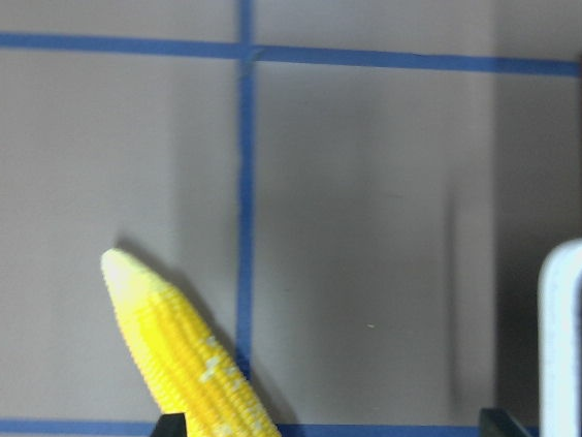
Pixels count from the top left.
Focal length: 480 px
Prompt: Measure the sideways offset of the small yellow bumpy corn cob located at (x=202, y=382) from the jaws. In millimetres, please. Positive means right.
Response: -67

